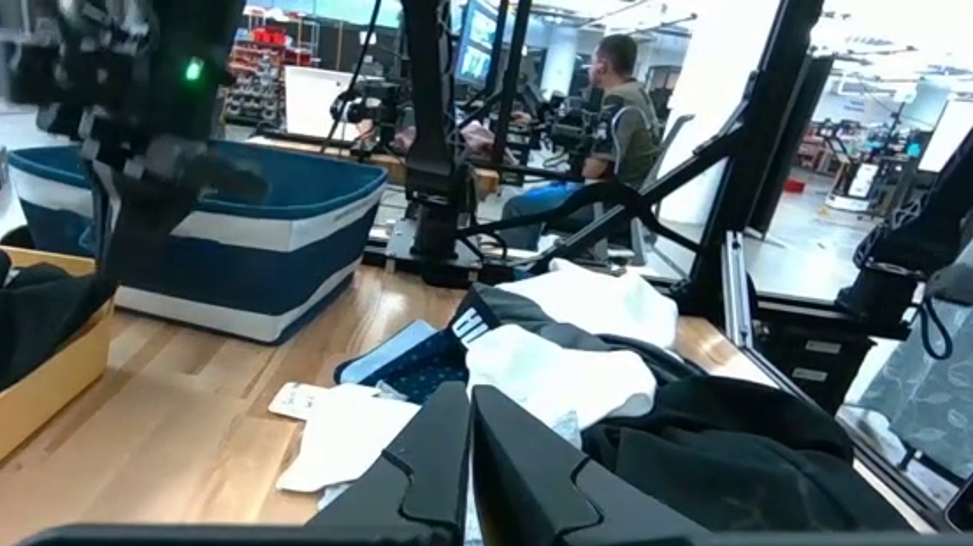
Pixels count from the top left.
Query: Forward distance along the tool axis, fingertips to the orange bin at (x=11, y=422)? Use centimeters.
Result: 19.9 cm or so.
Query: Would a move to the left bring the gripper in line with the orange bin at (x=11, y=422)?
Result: Yes.
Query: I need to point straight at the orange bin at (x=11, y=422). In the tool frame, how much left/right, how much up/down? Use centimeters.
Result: You'd move 25.5 cm to the left and 11.6 cm down.
